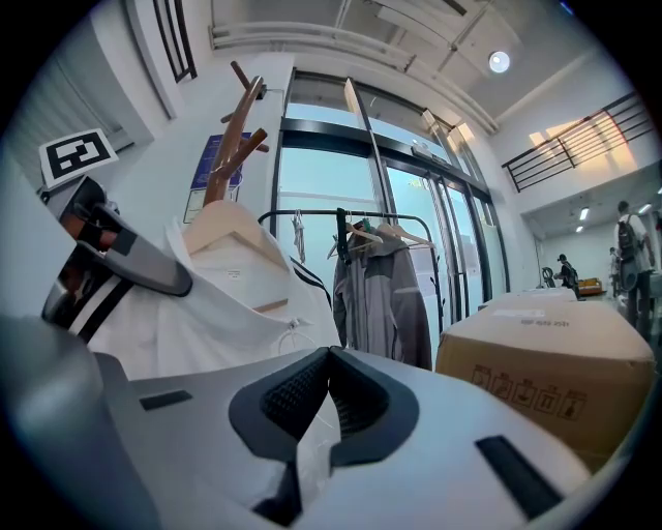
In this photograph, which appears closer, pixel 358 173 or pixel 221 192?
pixel 221 192

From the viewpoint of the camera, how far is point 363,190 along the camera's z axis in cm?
129.7

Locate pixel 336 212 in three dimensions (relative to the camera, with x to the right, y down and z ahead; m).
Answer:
(0.028, -0.290, 0.782)

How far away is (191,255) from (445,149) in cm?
330.1

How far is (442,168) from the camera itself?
60.68 inches

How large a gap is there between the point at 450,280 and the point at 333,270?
1.250 m

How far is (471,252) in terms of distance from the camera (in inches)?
61.58

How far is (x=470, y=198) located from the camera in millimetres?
1715

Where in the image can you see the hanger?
(223, 222)

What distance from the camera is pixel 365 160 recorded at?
4.491 ft

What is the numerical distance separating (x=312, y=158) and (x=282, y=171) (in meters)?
0.312

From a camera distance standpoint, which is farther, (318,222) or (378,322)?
(318,222)

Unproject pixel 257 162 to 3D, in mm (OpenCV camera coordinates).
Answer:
(-426, -613, 746)

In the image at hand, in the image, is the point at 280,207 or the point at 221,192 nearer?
the point at 221,192

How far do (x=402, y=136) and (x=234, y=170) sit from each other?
2381mm

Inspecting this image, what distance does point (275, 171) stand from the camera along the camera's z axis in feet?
3.361

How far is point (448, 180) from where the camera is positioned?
5.266ft

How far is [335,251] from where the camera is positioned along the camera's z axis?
0.910m
